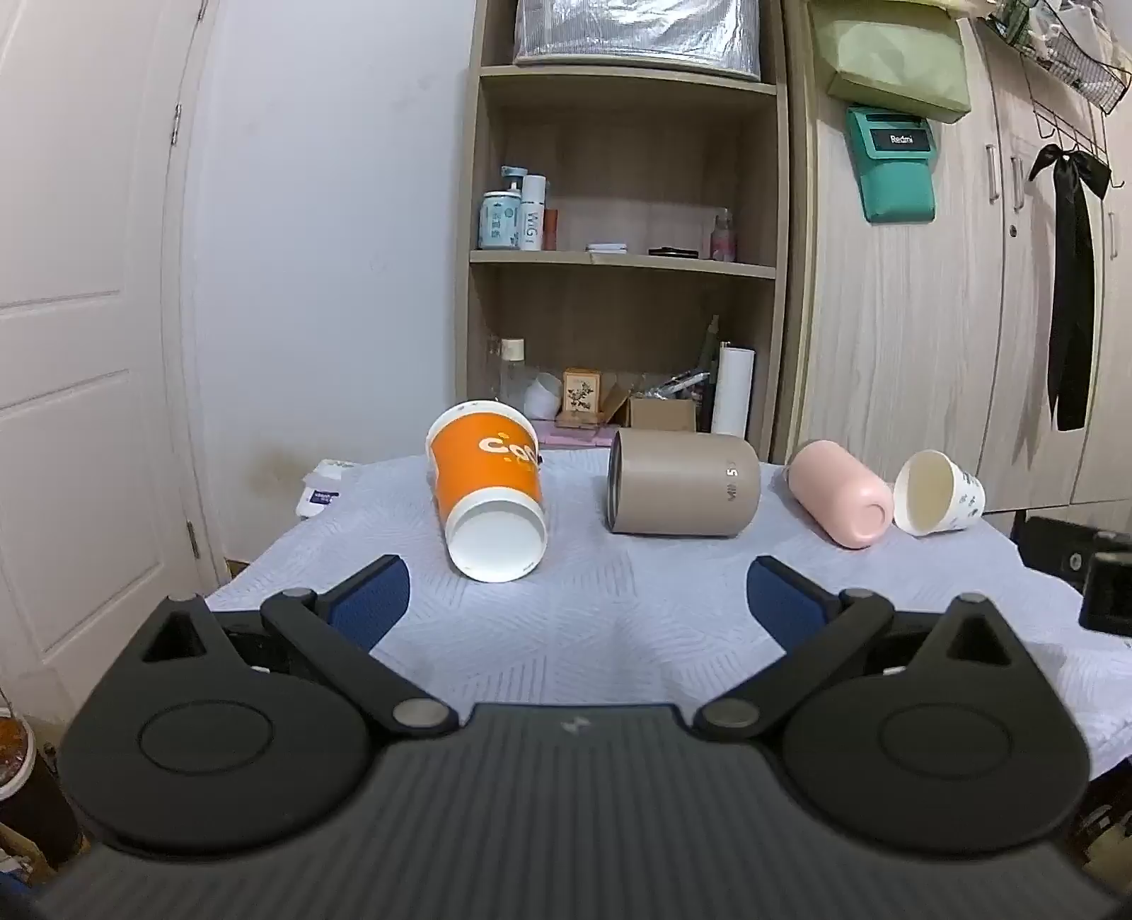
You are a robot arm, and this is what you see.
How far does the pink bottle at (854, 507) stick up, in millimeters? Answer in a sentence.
Its top is 55 mm up.

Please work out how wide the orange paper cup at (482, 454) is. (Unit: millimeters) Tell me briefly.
Maybe 68 mm.

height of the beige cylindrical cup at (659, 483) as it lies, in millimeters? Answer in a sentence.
It's 70 mm tall.

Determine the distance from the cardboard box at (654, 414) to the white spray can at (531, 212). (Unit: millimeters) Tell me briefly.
Close to 397 mm.

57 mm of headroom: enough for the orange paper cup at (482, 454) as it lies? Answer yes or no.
no

